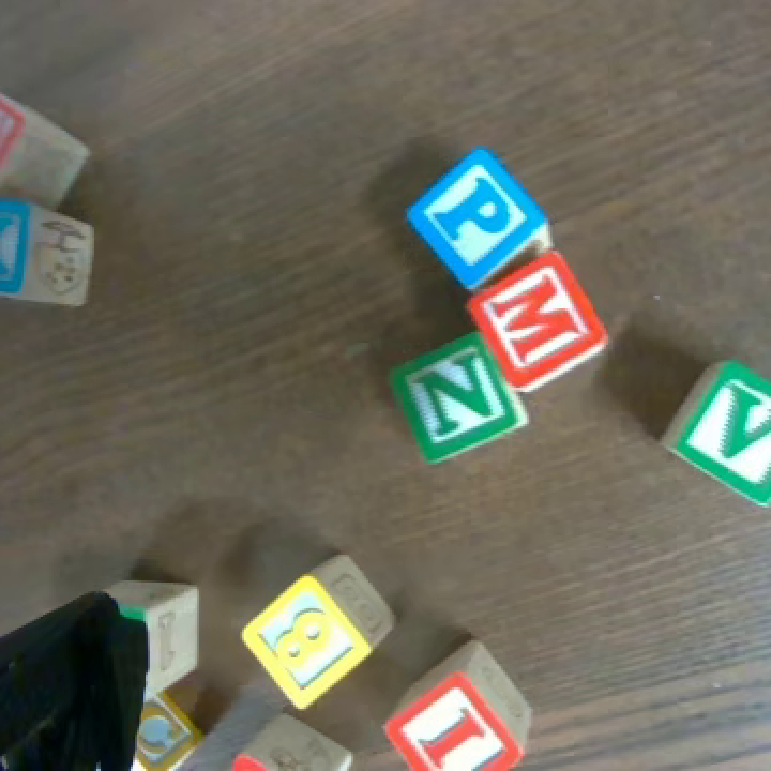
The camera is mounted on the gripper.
**Question:** Which of the yellow-faced cube located at column 326, row 622 or the blue cube located at column 478, row 217 sits with a smaller gap to the image's upper border?
**Answer:** the blue cube

**Question:** If the image is given a quarter turn counterclockwise, would the yellow-faced cube located at column 326, row 622 end up below or above the blue cube located at column 478, row 217?
**Answer:** below

